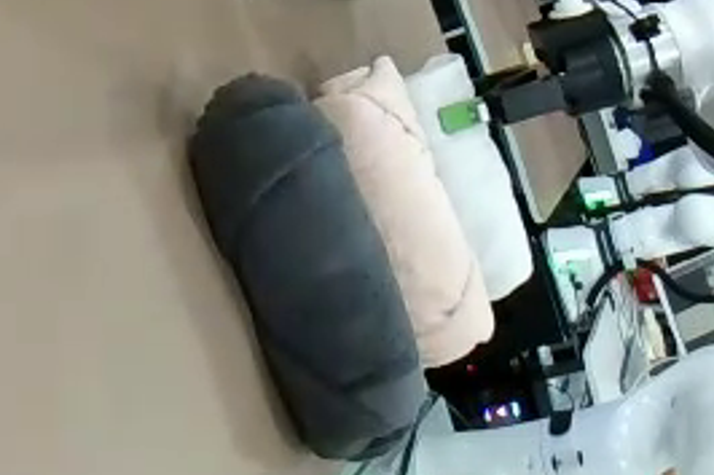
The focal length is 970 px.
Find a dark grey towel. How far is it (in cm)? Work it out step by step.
Location: (288, 216)
Edge pixels: (245, 293), (379, 238)
Apparent size = √((379 - 245)² + (293 - 238)²) = 145 px
Real size ≈ 7.7 cm
Depth = focal length × real size / apparent size = 970 × 7.7 / 145 = 51.5 cm
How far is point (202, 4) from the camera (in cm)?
57.1
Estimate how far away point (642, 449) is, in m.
0.938
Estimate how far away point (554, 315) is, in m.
1.987
